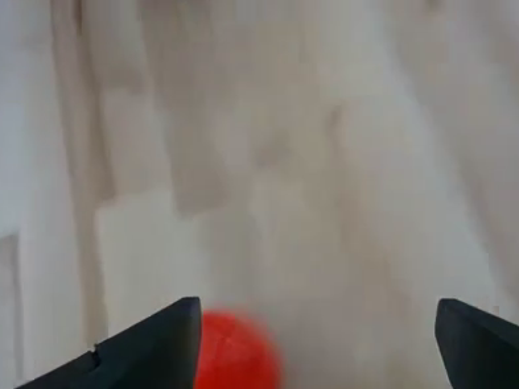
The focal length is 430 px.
If we only count the gripper's forward direction, how far is the red ball from the fingertips? In millimetres, please. Answer in a sentence.
For the fingertips to be even with the red ball, the arm must advance 34 millimeters.
Estimate the left/right move needed to align the gripper with the red ball. In millimetres, please. Answer in a sentence.
I need to move sideways to line up with the red ball, and the move is 26 millimeters left.
